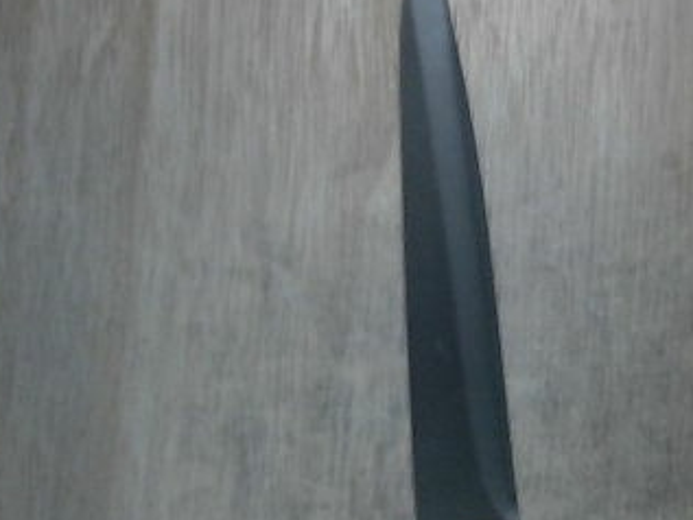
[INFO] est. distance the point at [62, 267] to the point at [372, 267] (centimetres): 6.3
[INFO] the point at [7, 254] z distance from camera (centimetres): 20.3
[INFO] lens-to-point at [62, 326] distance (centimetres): 20.5
